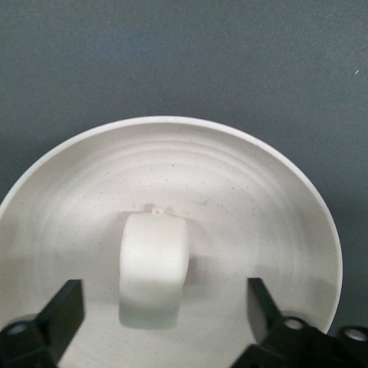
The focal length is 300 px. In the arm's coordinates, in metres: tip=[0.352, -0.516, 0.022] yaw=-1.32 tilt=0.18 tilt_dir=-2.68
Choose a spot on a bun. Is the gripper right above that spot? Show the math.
Bun: pixel (156, 265)
Where the gripper would land: (166, 299)
Error right in the picture ≈ -0.005 m
Error up in the picture ≈ 0.025 m
Picture right, in the arm's axes = (cos(yaw), sin(yaw)) = (cos(-1.32), sin(-1.32)) = (0.248, -0.969)
Picture up, in the arm's axes = (-sin(yaw), cos(yaw)) = (0.969, 0.248)
Move = error right · picture right + error up · picture up = -0.005 · (0.248, -0.969) + 0.025 · (0.969, 0.248) = (0.023, 0.011) m
Goal = tip + move = (0.352, -0.516) + (0.023, 0.011) = (0.375, -0.505) m
Length of the move = √(0.023² + 0.011²) = 0.025 m
Lined up (within 0.02 m)? 0.025 ≥ 0.02, so no
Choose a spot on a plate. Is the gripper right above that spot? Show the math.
Plate: pixel (53, 165)
Where the gripper would land: (166, 299)
Error right in the picture ≈ -0.056 m
Error up in the picture ≈ 0.075 m
Picture right, in the arm's axes = (cos(yaw), sin(yaw)) = (cos(-1.32), sin(-1.32)) = (0.248, -0.969)
Picture up, in the arm's axes = (-sin(yaw), cos(yaw)) = (0.969, 0.248)
Move = error right · picture right + error up · picture up = -0.056 · (0.248, -0.969) + 0.075 · (0.969, 0.248) = (0.059, 0.073) m
Goal = tip + move = (0.352, -0.516) + (0.059, 0.073) = (0.411, -0.443) m
Length of the move = √(0.059² + 0.073²) = 0.094 m
Lined up (within 0.02 m)? 0.094 ≥ 0.02, so no
